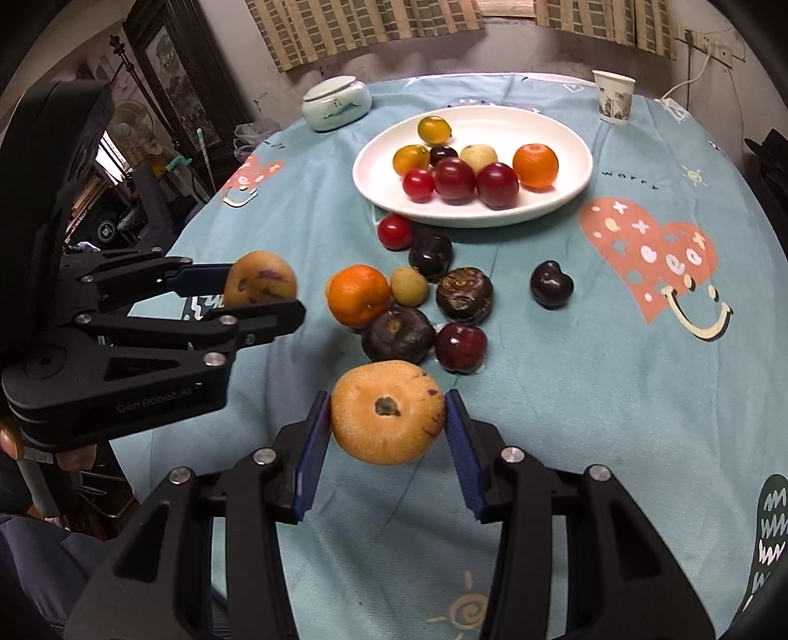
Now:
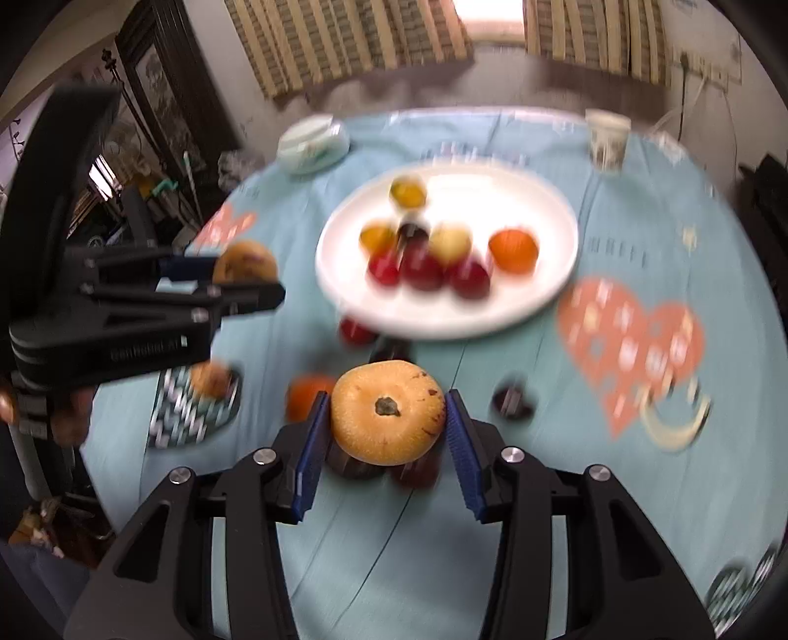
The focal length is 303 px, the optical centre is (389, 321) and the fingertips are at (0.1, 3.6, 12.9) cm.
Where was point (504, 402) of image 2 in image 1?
[544, 277]
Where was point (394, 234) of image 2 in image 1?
[426, 154]
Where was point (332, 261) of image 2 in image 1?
[368, 179]
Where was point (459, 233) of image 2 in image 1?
[486, 148]
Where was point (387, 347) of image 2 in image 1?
[426, 242]
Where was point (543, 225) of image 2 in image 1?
[560, 152]
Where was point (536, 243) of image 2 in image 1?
[556, 158]
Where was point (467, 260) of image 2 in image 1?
[496, 165]
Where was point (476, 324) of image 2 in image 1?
[509, 216]
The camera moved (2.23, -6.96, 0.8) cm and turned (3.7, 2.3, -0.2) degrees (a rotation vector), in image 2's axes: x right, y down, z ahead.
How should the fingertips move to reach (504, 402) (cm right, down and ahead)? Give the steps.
Same point in image 1: (544, 277)
Lens distortion: too large to triangulate
Depth ≈ 18.1 cm
Right of the camera ≈ 7.4 cm
Down from the camera ≈ 5.2 cm
From the fingertips = (right, down, depth) − fingertips = (7.4, 5.2, 18.1) − (0.1, 3.6, 12.9) = (7.3, 1.6, 5.2) cm
Is that point where the fingertips would close? no
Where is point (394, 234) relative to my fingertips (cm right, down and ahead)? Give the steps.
Same point in image 1: (426, 154)
Lens distortion: too large to triangulate
Depth ≈ 27.4 cm
Right of the camera ≈ 0.4 cm
Down from the camera ≈ -8.2 cm
From the fingertips = (right, down, depth) − fingertips = (0.4, -8.2, 27.4) − (0.1, 3.6, 12.9) = (0.3, -11.8, 14.5) cm
Is that point where the fingertips would close? no
